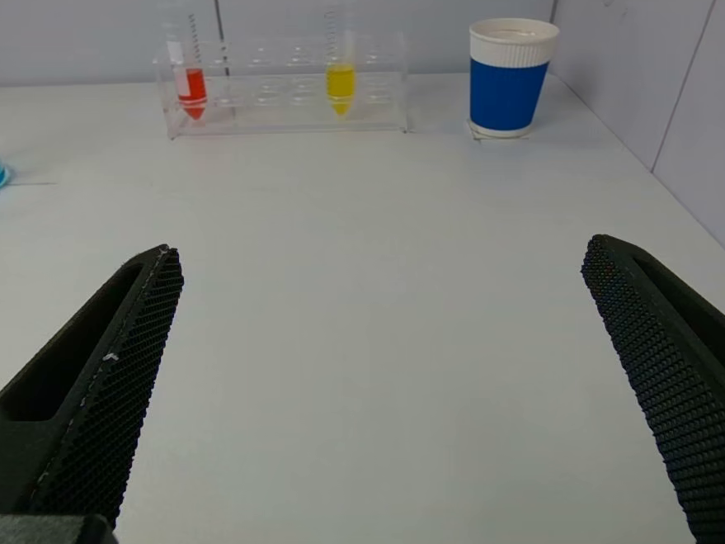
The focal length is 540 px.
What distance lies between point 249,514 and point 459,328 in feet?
0.50

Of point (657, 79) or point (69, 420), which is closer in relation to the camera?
point (69, 420)

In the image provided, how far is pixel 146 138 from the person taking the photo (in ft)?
1.73

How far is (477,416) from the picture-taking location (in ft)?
0.85

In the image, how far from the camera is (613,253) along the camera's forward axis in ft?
0.37

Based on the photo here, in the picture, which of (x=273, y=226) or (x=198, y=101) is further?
(x=198, y=101)

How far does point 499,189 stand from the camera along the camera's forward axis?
438 mm

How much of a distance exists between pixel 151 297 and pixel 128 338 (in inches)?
0.53

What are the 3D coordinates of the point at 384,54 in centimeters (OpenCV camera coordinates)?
(2.7, -26.9, 66.9)

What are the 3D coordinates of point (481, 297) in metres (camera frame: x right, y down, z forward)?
(0.072, 0.016, 0.331)

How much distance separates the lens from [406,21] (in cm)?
64.9

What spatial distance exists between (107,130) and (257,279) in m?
0.32

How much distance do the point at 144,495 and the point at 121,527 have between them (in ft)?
0.05

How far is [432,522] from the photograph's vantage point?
0.22 metres

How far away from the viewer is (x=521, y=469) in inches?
9.33

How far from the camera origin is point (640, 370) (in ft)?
0.33

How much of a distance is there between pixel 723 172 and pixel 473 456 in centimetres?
27.7

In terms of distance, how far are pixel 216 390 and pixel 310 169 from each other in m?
0.25

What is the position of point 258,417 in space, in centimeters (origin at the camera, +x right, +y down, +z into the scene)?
(-5.1, 7.1, 26.0)

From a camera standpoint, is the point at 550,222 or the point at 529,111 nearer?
the point at 550,222

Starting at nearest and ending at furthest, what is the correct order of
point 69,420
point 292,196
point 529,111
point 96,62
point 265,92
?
point 69,420, point 292,196, point 529,111, point 265,92, point 96,62

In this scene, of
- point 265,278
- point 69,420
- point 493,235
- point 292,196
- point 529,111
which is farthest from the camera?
point 529,111

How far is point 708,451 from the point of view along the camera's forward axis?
82 millimetres
